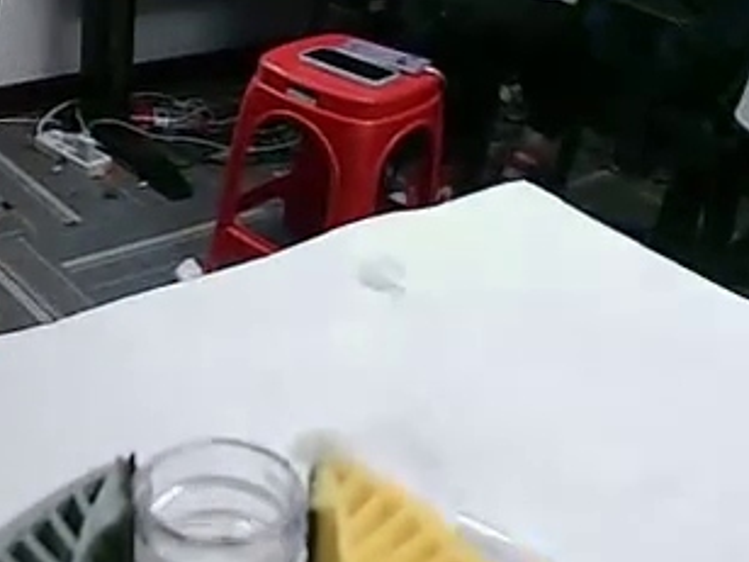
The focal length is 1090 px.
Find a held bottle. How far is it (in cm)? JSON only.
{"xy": [222, 531], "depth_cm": 13.0}
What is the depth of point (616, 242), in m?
0.71
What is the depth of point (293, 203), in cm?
199.7
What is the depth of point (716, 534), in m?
0.49
